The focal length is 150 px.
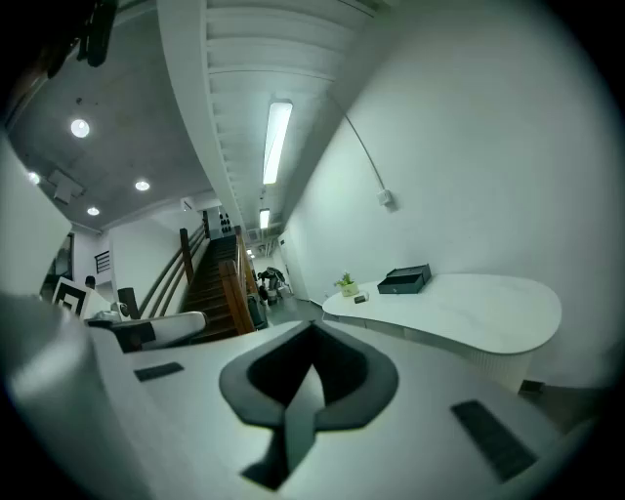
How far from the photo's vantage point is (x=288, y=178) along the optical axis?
2520 mm

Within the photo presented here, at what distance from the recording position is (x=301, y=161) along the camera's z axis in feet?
6.731

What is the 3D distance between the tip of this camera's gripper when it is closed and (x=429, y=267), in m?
0.970

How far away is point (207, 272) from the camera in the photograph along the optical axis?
3125 millimetres

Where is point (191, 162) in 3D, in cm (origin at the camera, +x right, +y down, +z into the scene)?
(-318.8, -227.6, 291.7)

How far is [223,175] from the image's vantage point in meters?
1.576

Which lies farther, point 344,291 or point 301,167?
point 301,167

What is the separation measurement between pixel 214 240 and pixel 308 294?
3859 mm

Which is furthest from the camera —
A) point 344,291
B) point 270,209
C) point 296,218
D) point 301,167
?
point 270,209

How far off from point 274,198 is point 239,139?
1.739 m

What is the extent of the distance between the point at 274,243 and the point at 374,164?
4.037 meters

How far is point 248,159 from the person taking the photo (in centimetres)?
174.3

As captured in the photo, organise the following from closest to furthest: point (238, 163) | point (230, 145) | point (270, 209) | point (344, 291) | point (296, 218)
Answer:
point (344, 291) < point (230, 145) < point (238, 163) < point (296, 218) < point (270, 209)

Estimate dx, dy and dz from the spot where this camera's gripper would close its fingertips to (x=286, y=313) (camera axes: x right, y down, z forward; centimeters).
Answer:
(-58.6, 143.4, 306.3)

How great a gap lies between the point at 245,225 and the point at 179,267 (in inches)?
80.63

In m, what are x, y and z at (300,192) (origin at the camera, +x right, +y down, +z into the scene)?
(-0.210, -0.945, 2.401)

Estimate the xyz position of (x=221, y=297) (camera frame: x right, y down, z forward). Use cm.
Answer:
(-175.9, 93.8, 250.1)

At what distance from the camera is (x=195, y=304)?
220.4 cm

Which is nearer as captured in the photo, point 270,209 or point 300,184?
point 300,184

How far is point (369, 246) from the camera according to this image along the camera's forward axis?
1.247 metres

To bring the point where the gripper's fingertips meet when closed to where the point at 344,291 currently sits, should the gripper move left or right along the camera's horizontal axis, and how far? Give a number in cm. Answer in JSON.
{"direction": "right", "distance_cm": 22.8}

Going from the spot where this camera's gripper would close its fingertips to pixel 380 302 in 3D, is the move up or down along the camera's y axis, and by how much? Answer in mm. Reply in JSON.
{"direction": "down", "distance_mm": 226}

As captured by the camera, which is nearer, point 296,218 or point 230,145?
point 230,145

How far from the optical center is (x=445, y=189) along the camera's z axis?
0.585 meters

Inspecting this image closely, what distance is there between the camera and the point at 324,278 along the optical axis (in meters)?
2.338

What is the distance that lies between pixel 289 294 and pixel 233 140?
4.133 m

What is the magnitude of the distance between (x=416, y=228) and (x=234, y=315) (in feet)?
5.576
